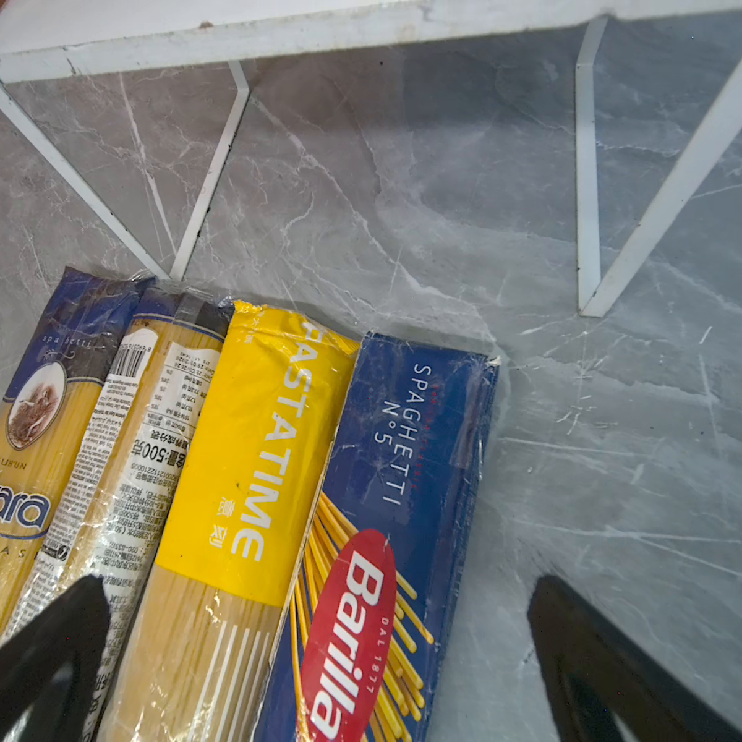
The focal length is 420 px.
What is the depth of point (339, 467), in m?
0.204
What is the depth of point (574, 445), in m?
0.217
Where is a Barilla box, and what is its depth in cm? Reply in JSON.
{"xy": [360, 650], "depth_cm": 16.8}
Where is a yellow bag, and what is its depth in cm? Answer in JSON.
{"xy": [204, 632], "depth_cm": 19.3}
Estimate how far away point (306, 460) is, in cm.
22.2
